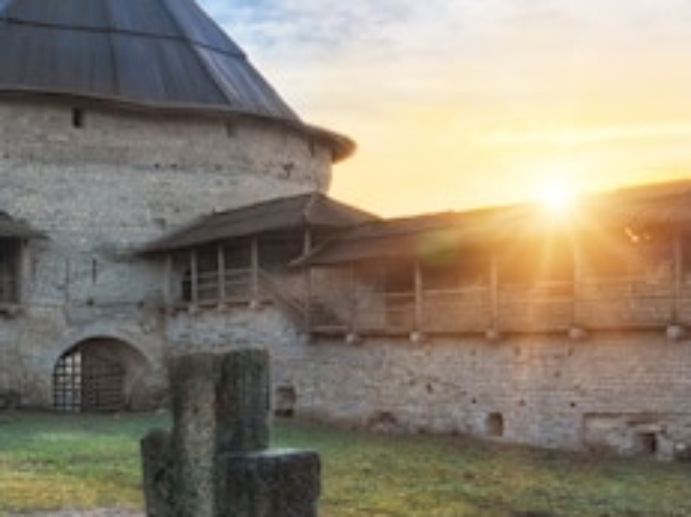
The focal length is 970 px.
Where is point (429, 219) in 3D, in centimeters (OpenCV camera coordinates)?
(165, -76, 1997)

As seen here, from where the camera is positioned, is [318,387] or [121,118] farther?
[121,118]

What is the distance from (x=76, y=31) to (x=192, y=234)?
27.7ft

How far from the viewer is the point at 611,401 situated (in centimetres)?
1612

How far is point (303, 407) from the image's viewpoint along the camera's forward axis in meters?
21.4

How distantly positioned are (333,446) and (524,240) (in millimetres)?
5126

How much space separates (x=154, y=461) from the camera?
18.0 ft

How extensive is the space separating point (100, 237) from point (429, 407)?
1141 centimetres

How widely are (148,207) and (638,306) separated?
1491 cm

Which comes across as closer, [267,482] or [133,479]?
[267,482]

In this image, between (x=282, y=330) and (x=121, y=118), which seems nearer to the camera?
(x=282, y=330)

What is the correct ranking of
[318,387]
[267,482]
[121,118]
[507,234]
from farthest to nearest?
[121,118] → [318,387] → [507,234] → [267,482]

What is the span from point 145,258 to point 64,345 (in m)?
3.30

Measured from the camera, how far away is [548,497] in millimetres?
11631

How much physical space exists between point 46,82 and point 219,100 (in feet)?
16.7

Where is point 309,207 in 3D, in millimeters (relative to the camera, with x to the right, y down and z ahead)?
(-845, -1112, 21727)

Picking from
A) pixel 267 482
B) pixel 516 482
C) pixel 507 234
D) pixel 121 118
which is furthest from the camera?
pixel 121 118

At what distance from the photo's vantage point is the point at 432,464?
47.3ft

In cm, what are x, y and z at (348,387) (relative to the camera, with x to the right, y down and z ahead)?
(3, 274, 2043)

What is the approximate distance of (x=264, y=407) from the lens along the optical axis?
5.30 metres

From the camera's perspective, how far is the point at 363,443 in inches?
673

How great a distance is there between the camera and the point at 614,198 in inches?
654

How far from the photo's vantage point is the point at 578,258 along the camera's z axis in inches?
654
